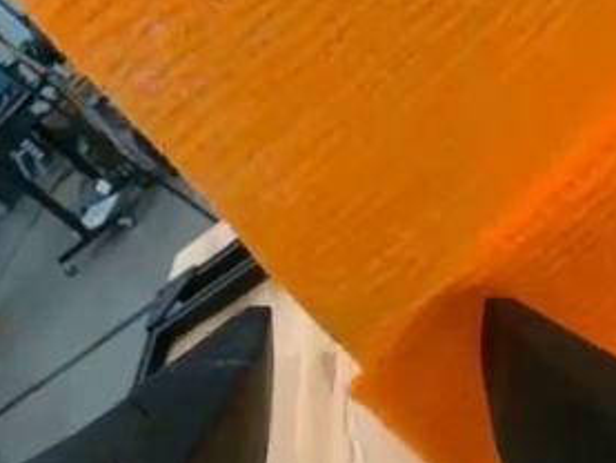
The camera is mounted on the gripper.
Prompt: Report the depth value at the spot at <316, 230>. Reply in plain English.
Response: The spot at <316, 230> sits about 11.3 cm away.

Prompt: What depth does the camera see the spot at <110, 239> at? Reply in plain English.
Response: I'd say 456.5 cm.

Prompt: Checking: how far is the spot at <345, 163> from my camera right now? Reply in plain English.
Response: The spot at <345, 163> sits about 11.2 cm away.

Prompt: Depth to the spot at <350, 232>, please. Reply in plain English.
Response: The spot at <350, 232> sits about 11.4 cm away.

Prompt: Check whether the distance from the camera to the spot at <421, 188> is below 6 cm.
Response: No.

